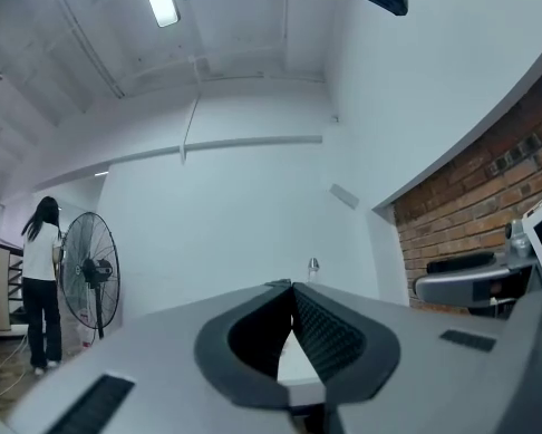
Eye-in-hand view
[request] From the camera, how far is pixel (201, 155)?
[reply] 1372 mm
[request] What's the depth of pixel (369, 69) in this frame?
[reply] 709 mm
[request] Tell me the distance from the viewpoint to pixel (408, 292).
[reply] 780 mm
[request] Work out how far pixel (258, 137) is from the camera's viewpoint.
[reply] 1312 mm
[request] Please compare pixel (352, 64) and pixel (328, 86) and say which is nearer to the camera.
[reply] Pixel (352, 64)
[request] i need the depth for pixel (262, 228)
[reply] 1151 mm
